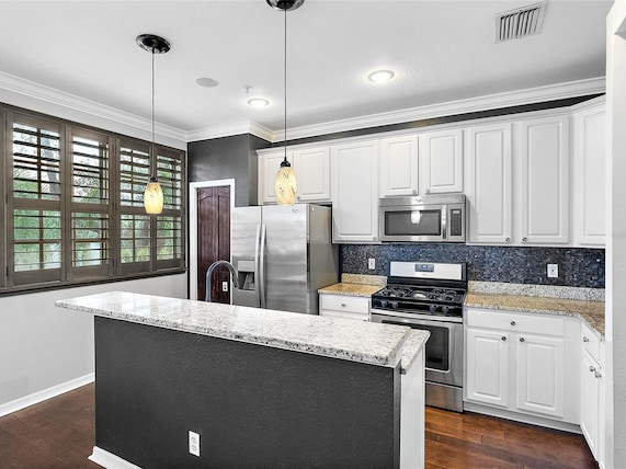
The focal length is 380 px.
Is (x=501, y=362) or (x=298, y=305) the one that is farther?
(x=298, y=305)

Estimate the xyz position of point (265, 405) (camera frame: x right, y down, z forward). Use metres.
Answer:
(-0.22, 0.78, 1.71)

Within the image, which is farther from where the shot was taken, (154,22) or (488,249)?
(488,249)

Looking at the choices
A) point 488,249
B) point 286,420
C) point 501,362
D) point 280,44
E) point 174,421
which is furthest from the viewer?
point 488,249

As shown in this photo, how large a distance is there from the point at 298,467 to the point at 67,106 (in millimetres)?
3533

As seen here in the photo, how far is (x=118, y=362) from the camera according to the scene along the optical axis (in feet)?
7.24

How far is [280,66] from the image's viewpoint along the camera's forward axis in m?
2.77

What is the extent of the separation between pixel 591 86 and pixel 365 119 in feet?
6.24

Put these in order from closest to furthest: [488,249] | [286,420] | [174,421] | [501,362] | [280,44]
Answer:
[286,420], [174,421], [280,44], [501,362], [488,249]

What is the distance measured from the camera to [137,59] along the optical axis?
8.62ft

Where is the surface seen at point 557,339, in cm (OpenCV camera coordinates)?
(179, 77, 282)

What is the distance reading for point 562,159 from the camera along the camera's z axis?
3.02 metres

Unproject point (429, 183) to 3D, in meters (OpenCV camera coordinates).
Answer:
(1.07, -0.47, 3.50)

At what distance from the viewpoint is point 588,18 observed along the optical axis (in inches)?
86.6

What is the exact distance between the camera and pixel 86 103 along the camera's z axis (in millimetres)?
3460

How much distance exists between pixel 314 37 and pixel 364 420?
7.11 ft

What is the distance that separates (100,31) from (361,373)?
2452 millimetres

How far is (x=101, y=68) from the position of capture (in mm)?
2768

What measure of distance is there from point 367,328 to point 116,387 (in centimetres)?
164

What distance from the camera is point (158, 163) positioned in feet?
14.0

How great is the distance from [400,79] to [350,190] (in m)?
1.17

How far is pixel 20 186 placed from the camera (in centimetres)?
301

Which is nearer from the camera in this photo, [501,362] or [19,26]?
[19,26]
